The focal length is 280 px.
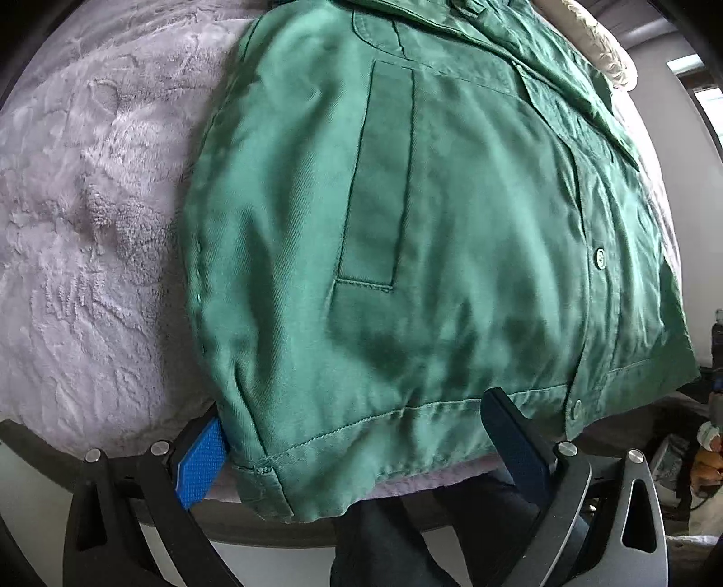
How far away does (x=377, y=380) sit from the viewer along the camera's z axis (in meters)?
0.117

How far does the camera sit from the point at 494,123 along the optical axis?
0.129 meters

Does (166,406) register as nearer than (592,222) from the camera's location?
Yes

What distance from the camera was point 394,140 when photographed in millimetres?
113

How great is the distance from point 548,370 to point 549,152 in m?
0.146

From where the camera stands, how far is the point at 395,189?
0.370ft

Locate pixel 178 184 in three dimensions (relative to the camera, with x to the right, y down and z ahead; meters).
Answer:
(-0.083, -0.055, 0.098)

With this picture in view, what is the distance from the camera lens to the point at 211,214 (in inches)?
3.42

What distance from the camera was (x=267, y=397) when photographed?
9.3cm

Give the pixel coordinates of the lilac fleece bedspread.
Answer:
(91, 226)

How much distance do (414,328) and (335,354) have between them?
0.035 metres

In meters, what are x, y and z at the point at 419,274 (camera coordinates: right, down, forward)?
(0.024, -0.013, 0.114)

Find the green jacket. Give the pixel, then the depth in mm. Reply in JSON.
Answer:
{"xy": [429, 235], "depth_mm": 114}

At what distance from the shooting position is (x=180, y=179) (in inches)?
3.88

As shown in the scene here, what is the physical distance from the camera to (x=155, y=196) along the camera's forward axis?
9.3 centimetres

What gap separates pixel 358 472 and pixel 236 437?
58mm

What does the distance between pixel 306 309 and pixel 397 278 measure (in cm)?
3.9
